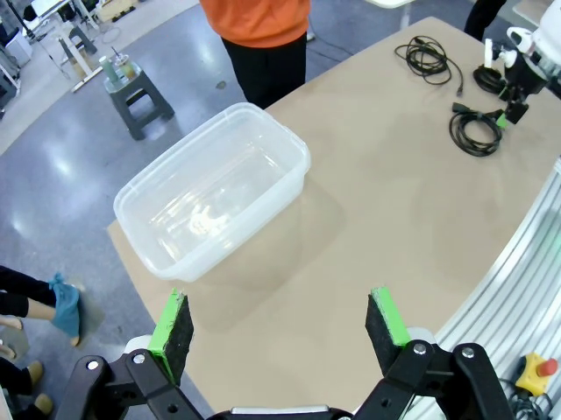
how far away is the surface at x=55, y=348 from the surface at x=34, y=357 0.23 metres
What is the depth value of the surface at x=55, y=348? 1.40 metres
From this vantage point, how far off is the surface at x=175, y=36? 2.64 metres
How far would I have to move to get from the surface at x=166, y=49 to the surface at x=53, y=112 in a straight line? 1.28 metres
Let me know the depth of the surface at x=166, y=49. 2.55 metres
In this image, which is closer: the surface at x=239, y=166 or the surface at x=34, y=357? the surface at x=239, y=166
Of the surface at x=82, y=157 and the surface at x=53, y=112, which lies nearer to the camera? the surface at x=82, y=157
